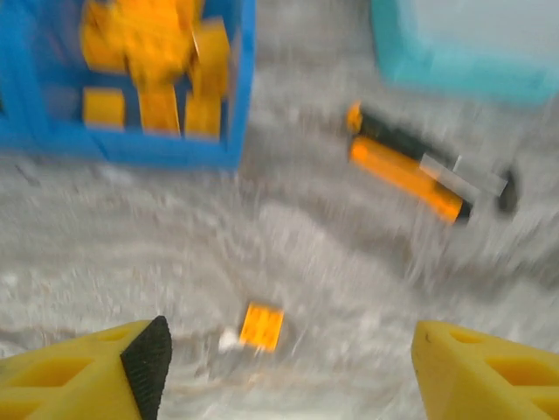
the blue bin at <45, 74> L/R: Left
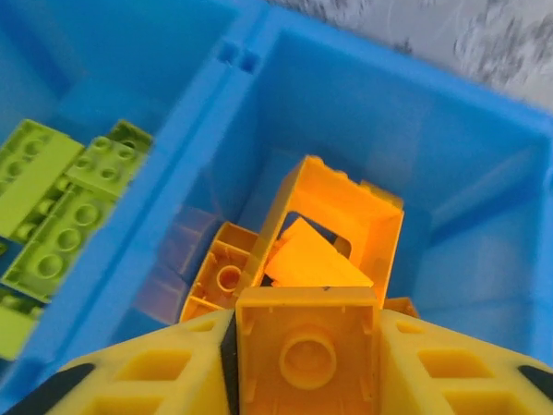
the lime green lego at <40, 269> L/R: Left
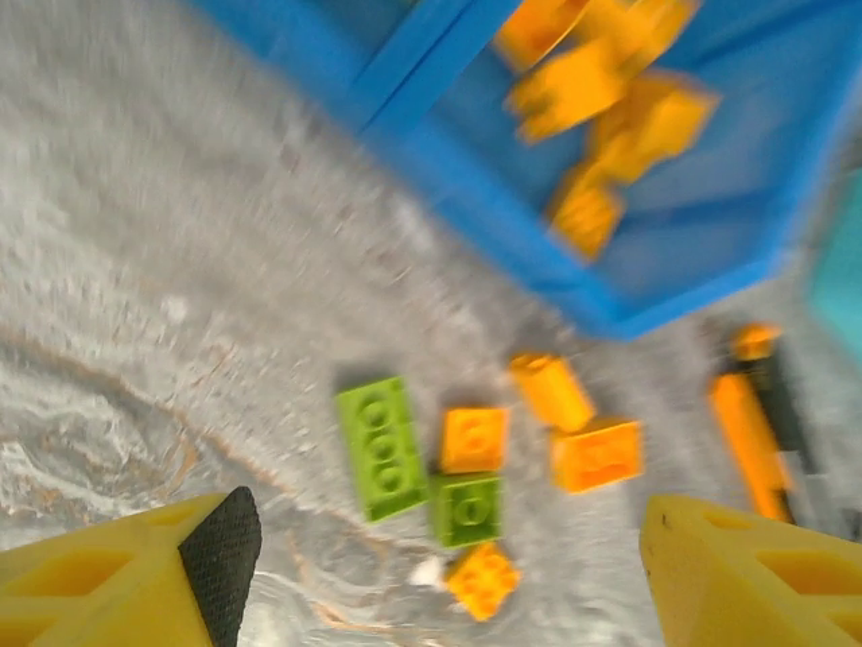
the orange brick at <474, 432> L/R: Right
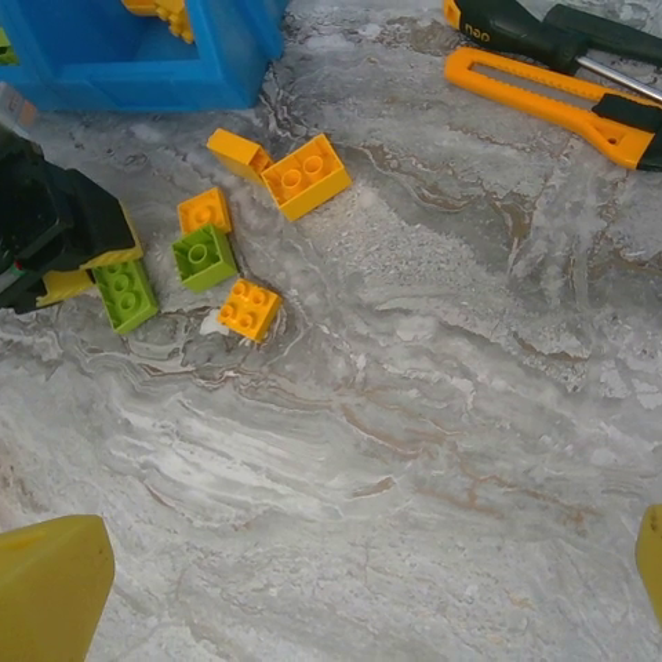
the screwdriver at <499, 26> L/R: Right
